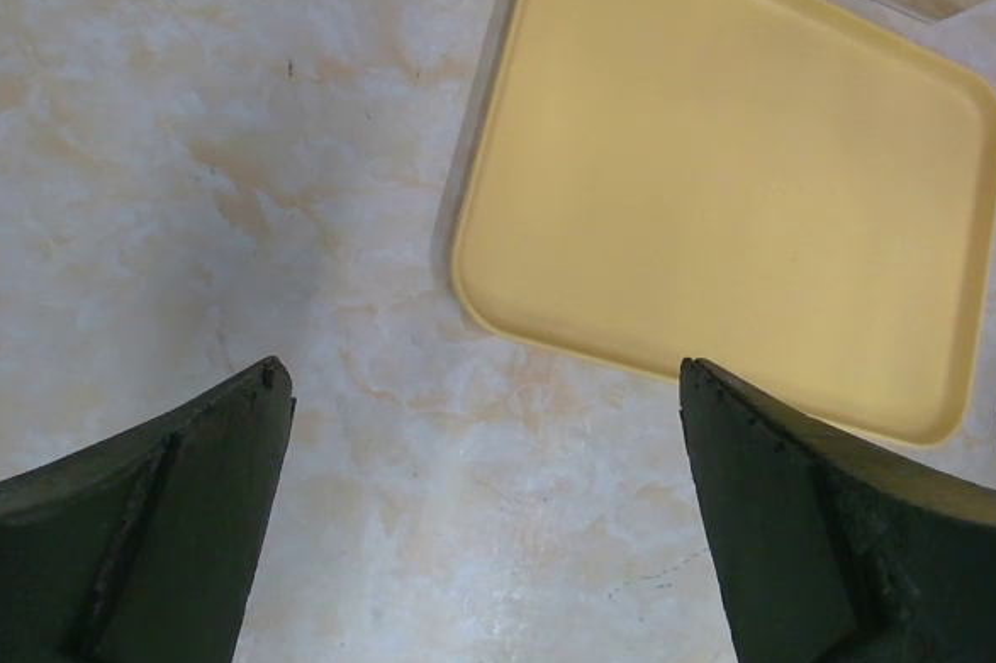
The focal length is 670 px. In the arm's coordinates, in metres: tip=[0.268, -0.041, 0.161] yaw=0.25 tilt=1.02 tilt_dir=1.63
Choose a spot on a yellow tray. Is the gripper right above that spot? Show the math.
Yellow tray: at (728, 172)
Where the gripper would land: (393, 373)
Error right in the picture ≈ 0.173 m
Error up in the picture ≈ 0.102 m
Picture right, in the arm's axes = (cos(yaw), sin(yaw)) = (cos(0.25), sin(0.25)) = (0.969, 0.247)
Picture up, in the arm's axes = (-sin(yaw), cos(yaw)) = (-0.247, 0.969)
Move = error right · picture right + error up · picture up = 0.173 · (0.969, 0.247) + 0.102 · (-0.247, 0.969) = (0.142, 0.142) m
Target = tip + move = (0.268, -0.041) + (0.142, 0.142) = (0.410, 0.101) m
Distance to move = √(0.142² + 0.142²) = 0.201 m
Lined up (within 0.02 m)? 0.201 ≥ 0.02, so no
